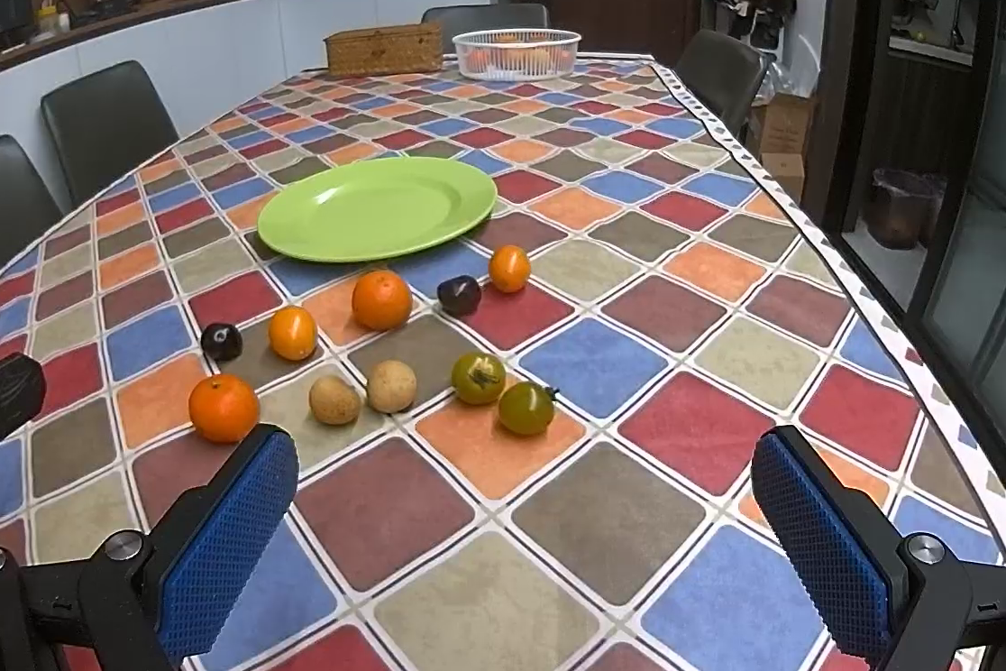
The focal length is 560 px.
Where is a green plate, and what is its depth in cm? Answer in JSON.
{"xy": [379, 208], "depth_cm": 51.8}
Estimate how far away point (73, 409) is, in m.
0.28
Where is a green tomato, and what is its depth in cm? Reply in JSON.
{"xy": [479, 375], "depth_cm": 28.9}
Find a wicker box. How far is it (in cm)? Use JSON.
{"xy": [408, 46], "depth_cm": 112.8}
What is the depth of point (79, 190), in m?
0.94
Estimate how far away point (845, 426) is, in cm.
27.2
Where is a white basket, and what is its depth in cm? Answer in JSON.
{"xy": [504, 54], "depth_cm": 101.2}
